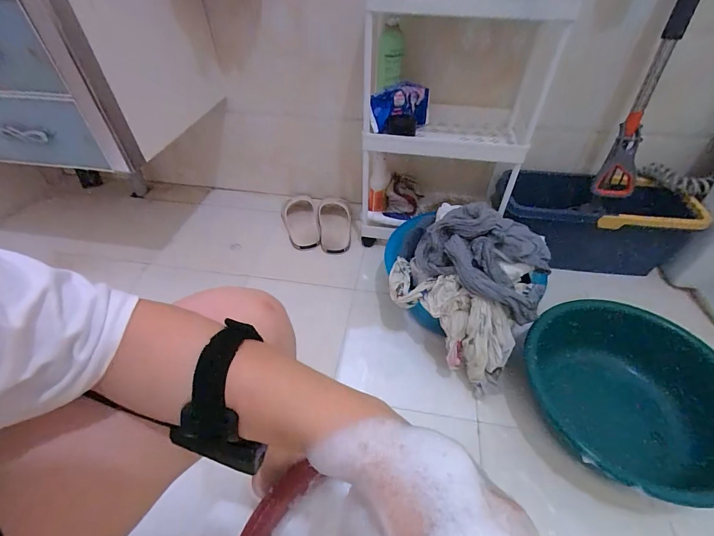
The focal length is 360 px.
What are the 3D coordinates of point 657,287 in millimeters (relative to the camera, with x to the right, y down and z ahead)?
(780, 50, 922)

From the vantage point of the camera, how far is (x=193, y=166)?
122.8 cm

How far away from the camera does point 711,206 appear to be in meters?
0.815

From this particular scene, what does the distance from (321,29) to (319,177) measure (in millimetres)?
500

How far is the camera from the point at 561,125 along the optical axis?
3.520 feet

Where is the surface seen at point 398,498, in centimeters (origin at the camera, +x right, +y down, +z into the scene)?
(2.1, 11.9, 18.3)

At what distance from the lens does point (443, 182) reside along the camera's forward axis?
3.430ft

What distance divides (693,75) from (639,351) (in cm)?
58.8

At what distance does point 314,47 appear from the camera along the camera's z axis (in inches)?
30.61

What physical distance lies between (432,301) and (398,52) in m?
0.560

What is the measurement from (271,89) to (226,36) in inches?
6.14

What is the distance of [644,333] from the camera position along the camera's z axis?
0.659m

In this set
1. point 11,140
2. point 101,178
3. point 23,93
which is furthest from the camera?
point 101,178

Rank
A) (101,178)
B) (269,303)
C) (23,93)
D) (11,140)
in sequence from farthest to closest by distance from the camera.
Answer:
1. (101,178)
2. (11,140)
3. (23,93)
4. (269,303)

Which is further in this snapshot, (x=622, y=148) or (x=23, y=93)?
(x=622, y=148)

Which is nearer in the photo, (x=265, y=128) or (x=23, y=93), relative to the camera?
(x=23, y=93)

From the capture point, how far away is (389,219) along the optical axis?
1.013 metres

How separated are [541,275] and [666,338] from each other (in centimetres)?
22.8

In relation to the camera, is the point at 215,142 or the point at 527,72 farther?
the point at 215,142

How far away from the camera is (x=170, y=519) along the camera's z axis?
0.597 m

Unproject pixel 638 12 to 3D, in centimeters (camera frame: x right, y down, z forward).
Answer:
(62.0, -56.1, 78.2)

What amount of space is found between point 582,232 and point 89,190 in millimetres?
1554

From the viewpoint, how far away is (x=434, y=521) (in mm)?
171
